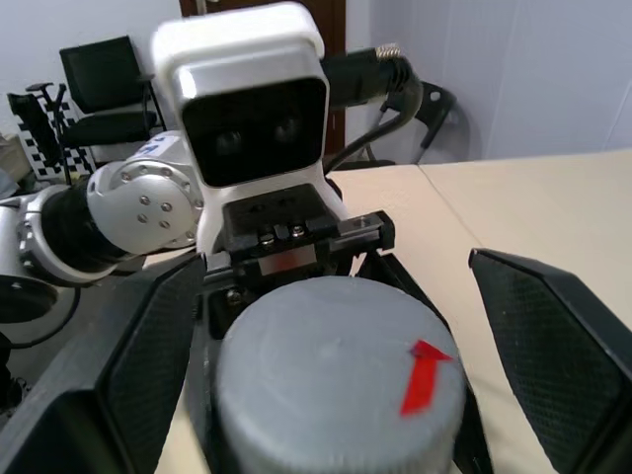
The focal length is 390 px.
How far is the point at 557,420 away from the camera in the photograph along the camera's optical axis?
68 millimetres

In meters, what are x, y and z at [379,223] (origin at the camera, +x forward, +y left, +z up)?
(0.131, -0.024, 0.004)

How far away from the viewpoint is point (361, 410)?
0.063m

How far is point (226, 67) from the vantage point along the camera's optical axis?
0.317ft

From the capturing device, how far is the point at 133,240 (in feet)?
0.723

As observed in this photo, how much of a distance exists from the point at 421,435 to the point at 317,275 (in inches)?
2.95

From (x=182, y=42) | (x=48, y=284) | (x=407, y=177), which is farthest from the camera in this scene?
(x=407, y=177)

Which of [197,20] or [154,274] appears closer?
[154,274]

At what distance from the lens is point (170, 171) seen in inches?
7.94

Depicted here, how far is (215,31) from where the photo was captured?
0.324ft

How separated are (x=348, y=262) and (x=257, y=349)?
6.3 centimetres

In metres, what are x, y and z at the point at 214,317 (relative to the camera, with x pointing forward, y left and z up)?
(0.126, 0.030, -0.027)

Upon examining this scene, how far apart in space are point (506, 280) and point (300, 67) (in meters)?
0.071

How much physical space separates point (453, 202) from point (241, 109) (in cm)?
49.2

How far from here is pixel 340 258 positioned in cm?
12.8

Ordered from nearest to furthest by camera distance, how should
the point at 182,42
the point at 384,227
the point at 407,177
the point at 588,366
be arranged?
the point at 588,366 → the point at 182,42 → the point at 384,227 → the point at 407,177

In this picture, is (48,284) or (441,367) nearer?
(441,367)

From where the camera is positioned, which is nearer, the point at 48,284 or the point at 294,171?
the point at 294,171

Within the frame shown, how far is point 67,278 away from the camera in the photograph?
0.773ft

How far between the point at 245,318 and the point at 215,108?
2.10 inches

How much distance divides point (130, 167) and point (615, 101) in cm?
90.1

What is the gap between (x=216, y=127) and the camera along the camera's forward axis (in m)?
0.105

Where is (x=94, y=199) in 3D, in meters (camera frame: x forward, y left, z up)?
(0.205, 0.114, 0.019)
